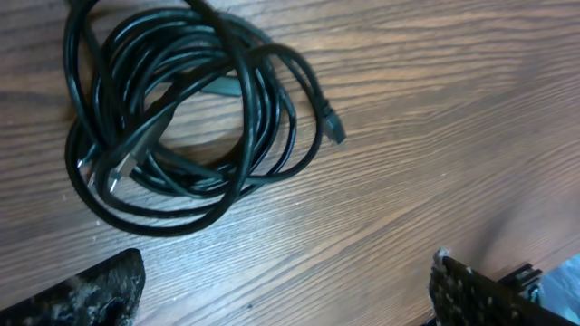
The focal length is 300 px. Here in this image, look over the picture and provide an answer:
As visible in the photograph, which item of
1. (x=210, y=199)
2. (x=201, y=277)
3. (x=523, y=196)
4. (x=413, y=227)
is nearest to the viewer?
(x=210, y=199)

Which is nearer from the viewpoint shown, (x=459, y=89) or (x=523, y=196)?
(x=459, y=89)

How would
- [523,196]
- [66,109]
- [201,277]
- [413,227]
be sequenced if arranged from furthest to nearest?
[523,196]
[413,227]
[201,277]
[66,109]

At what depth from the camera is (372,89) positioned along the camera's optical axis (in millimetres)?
215

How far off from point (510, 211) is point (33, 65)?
0.475 meters

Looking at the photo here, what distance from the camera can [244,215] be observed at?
0.209 metres

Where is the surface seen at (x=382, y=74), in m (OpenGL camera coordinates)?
(0.067, 0.065, -0.214)

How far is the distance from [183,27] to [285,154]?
0.094 meters

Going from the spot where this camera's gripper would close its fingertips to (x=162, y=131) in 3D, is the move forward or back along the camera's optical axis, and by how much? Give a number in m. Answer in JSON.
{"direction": "forward", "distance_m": 0.056}

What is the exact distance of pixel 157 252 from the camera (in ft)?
0.631

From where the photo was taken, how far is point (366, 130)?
8.92 inches

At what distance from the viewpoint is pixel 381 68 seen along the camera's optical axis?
21.2 cm

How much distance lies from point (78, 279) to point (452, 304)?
98 mm

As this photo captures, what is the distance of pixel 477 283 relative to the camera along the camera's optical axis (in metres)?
0.073

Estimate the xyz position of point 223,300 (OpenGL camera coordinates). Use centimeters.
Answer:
(-5.3, -10.8, -23.0)

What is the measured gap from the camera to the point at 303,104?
19.7cm

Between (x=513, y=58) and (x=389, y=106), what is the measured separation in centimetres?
14.3

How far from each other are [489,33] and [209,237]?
0.277m

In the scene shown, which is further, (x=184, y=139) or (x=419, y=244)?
(x=419, y=244)

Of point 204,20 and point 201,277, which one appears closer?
point 204,20

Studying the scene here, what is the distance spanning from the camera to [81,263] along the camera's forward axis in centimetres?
17.5

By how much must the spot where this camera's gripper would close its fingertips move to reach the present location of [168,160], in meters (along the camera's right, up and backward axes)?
(-0.066, 0.035, -0.065)

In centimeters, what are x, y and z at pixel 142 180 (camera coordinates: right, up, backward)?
(-8.0, -0.9, -15.8)

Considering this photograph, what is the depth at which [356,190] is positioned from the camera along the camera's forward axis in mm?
246

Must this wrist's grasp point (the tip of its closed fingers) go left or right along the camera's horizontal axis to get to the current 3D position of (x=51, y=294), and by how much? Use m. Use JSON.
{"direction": "left", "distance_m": 0.051}

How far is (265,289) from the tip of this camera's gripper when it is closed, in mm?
167

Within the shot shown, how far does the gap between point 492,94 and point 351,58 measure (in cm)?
16.5
